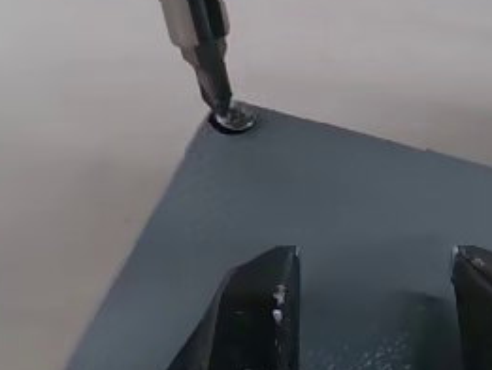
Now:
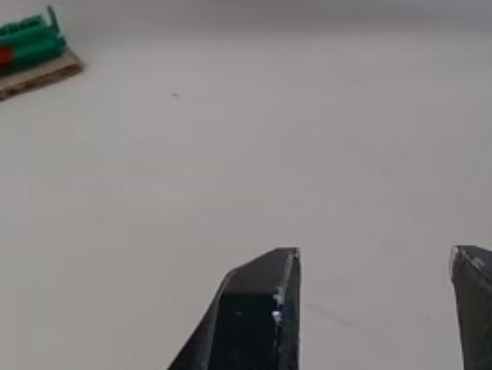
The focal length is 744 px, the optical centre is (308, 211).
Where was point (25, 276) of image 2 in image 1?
[289, 69]
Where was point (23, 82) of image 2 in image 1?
out of view
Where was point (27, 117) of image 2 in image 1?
out of view
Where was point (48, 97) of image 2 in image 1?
out of view
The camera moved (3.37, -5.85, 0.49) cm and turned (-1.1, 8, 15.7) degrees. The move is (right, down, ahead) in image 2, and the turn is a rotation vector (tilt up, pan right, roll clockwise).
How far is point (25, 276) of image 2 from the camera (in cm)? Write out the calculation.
Match in image 1: (289, 69)
Lens distortion: small
Corrected for the turn = (289, 69) rotated by (1.1, -8, -15.7) degrees = (144, 77)
Disparity in y = 77 - 276 = -199 px
Pixels from centre = 77 - 211 = -134 px
Depth = (focal length * move down - pixels from centre * move ahead) / disparity = (744 * (-5.85) - (-134) * 0.49) / (-199) = (-4352.4 - (-65.66)) / (-199) = -4286.74 / (-199) = 21.5 cm
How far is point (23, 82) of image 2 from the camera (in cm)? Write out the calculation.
Match in image 1: out of view, so can't triangulate
Estimated depth ≈ 25.7 cm
